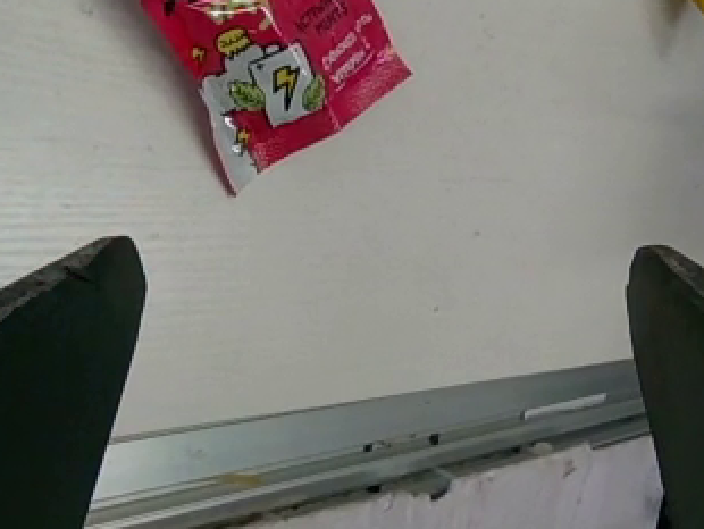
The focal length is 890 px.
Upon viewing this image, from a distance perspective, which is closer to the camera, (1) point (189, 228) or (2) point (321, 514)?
(1) point (189, 228)

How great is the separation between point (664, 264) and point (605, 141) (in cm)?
32.3

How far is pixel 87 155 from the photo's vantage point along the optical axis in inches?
10.59

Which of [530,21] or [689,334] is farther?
[530,21]

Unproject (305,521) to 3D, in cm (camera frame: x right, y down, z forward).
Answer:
(-1.8, 9.9, 36.2)

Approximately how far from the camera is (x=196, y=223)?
0.980 ft

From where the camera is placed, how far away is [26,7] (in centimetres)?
24.7

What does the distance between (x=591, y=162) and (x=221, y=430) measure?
222 millimetres

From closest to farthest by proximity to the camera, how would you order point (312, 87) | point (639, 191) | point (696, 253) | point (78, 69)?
point (78, 69) → point (312, 87) → point (639, 191) → point (696, 253)

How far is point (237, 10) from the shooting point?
270 mm

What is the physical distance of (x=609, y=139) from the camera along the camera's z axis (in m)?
0.438

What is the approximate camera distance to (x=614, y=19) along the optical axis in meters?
0.419

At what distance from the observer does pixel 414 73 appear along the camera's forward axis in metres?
0.344

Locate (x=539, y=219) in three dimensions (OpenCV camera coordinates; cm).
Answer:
(8.8, -2.1, 41.6)

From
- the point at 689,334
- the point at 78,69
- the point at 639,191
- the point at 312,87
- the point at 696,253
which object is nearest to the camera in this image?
the point at 689,334

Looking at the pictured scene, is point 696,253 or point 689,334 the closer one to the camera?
point 689,334

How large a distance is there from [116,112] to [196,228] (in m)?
0.048

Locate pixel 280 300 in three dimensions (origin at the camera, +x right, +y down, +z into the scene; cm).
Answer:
(-2.6, 1.3, 33.0)

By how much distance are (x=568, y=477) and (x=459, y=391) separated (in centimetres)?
10.6

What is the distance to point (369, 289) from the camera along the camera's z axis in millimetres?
355

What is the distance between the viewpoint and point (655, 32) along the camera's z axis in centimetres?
44.4

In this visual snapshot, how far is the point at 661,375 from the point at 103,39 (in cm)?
19.7

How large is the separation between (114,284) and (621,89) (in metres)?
0.351
